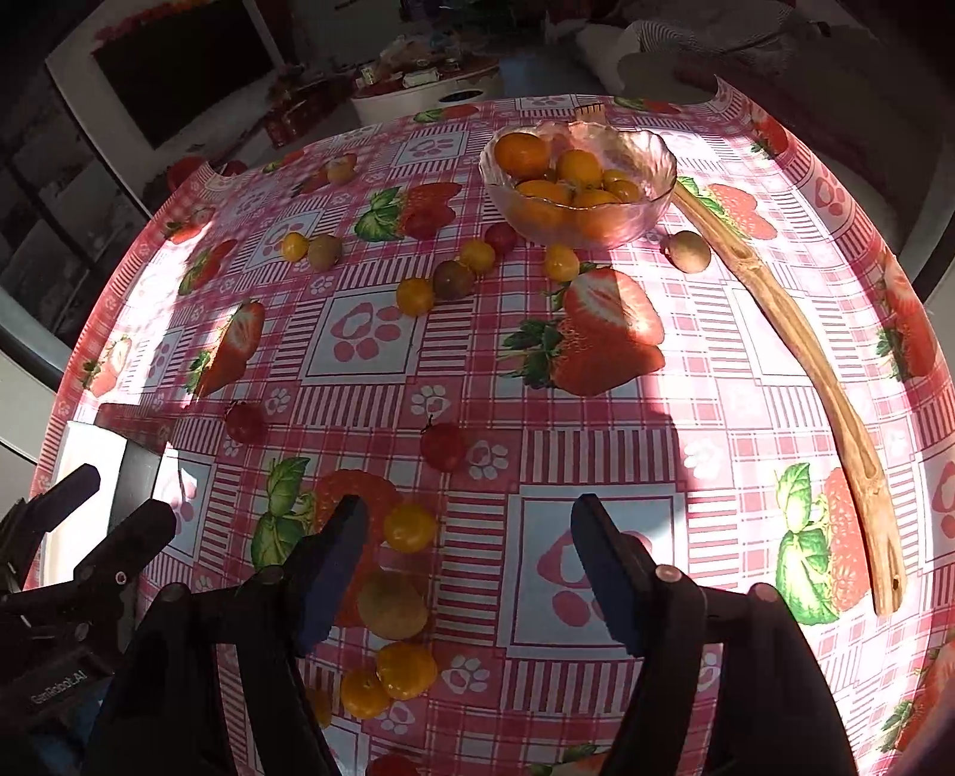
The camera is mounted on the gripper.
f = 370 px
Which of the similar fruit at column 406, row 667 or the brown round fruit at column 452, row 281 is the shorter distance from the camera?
similar fruit

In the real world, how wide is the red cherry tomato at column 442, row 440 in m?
0.019

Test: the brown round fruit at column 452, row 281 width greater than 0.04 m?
nope

